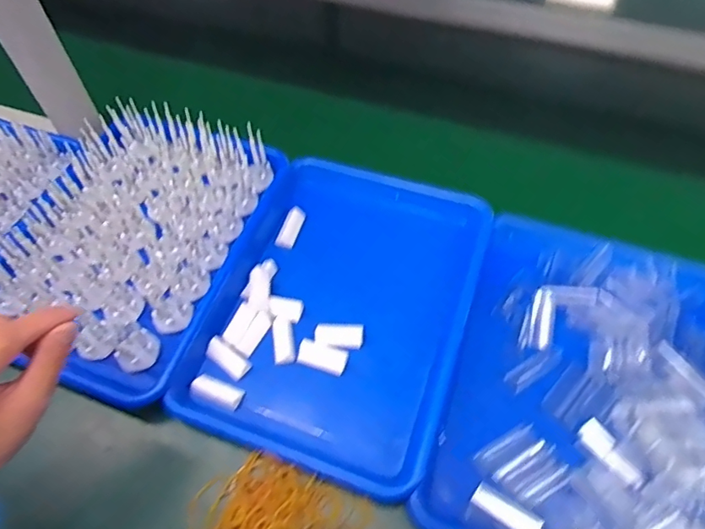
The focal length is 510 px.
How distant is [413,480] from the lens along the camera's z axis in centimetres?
42.3

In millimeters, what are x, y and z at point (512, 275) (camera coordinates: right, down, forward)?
(169, 12, 551)

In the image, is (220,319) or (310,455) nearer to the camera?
(310,455)

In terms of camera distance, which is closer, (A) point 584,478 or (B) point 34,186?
(A) point 584,478

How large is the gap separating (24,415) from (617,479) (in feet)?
1.468

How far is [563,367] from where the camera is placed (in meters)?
0.493

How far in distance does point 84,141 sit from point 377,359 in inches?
16.08

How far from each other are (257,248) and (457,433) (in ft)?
0.923

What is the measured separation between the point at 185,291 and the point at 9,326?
0.228 m

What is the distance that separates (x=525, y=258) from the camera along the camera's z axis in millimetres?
561

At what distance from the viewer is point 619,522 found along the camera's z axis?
419 mm

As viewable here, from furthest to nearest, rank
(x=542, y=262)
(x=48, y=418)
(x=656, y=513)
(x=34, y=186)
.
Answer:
(x=34, y=186)
(x=542, y=262)
(x=48, y=418)
(x=656, y=513)

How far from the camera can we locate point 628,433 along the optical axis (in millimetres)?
445

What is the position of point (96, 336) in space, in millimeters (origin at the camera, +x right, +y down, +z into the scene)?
(-252, 71, 495)

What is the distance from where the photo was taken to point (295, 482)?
1.448ft

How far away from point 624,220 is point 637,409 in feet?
1.703

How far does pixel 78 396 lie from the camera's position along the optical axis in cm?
45.9

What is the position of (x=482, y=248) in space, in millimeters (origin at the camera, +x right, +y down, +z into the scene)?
(139, -18, 557)

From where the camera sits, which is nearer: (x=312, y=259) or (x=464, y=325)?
(x=464, y=325)

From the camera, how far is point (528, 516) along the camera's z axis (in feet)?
1.354

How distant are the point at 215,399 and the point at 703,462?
1.354ft

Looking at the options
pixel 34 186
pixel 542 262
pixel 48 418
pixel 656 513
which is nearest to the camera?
pixel 656 513

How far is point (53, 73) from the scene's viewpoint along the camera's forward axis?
624 mm
